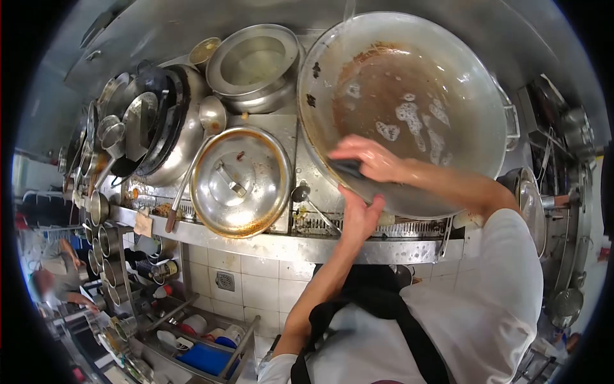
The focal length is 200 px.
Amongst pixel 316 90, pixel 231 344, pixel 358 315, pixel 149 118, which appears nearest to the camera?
pixel 358 315

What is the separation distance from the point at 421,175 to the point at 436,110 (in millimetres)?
292

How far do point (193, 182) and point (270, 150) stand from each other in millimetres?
303

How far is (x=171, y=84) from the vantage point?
1.724 feet

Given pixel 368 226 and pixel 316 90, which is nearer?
pixel 368 226

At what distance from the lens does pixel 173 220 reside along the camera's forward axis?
577 mm

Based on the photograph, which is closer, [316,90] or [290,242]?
[316,90]

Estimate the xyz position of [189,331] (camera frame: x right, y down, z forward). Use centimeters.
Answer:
(-95.2, 106.8, 96.2)

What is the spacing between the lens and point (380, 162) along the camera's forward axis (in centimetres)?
36.0

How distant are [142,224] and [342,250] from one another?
0.797 metres

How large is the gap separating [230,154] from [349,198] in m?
0.423

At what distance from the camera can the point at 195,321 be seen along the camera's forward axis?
40.98 inches

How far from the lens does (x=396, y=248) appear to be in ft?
1.874

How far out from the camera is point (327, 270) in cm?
36.2

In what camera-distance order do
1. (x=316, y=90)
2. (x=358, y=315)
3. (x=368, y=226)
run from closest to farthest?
1. (x=358, y=315)
2. (x=368, y=226)
3. (x=316, y=90)

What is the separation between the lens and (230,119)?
2.123 feet

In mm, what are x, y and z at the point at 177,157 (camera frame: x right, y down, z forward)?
(-512, -120, 599)

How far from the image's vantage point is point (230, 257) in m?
1.371

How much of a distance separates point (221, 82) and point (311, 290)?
66.4 cm

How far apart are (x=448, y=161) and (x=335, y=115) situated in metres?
0.343

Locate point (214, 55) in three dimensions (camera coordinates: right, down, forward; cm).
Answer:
(-36.7, -48.4, 52.6)

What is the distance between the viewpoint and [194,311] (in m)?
1.114
